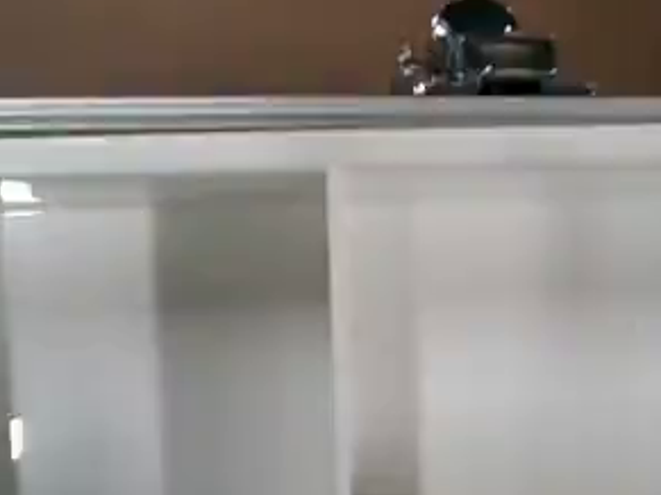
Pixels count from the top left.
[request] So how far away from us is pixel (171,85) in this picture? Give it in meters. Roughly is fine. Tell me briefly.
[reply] I'd estimate 0.27 m.
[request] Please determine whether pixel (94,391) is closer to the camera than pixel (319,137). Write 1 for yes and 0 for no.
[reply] 0
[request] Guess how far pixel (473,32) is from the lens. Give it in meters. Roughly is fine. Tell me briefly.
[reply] Looks like 0.17 m.
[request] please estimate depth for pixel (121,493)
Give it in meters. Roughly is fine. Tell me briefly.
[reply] That's 0.18 m.
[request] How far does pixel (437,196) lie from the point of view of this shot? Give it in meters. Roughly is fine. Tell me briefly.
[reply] Depth: 0.18 m.
